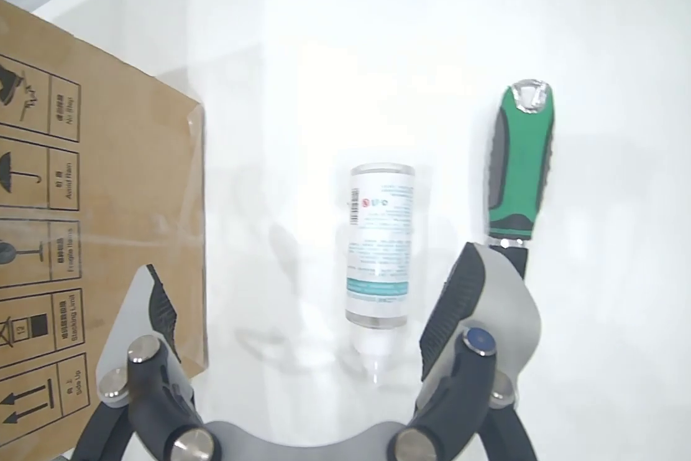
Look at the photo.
Give an estimate of the overall length of the green handle. A rough figure will do. Write numbers in words.
Nine centimetres.
Please tell me the depth of the brown cardboard box as seen from the camera. A rough figure will do. Write numbers in words.
Sixteen centimetres.
